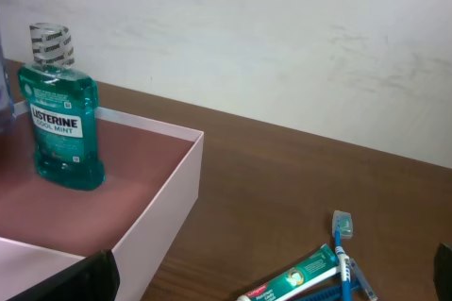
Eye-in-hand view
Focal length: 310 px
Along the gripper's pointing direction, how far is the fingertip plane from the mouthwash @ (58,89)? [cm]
~21.8 centimeters
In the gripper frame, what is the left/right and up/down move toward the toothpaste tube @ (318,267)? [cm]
right: 5.4 centimeters, down: 16.1 centimeters
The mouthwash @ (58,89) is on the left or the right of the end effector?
left
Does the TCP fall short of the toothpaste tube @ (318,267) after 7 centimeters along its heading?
yes
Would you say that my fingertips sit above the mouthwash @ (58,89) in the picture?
no
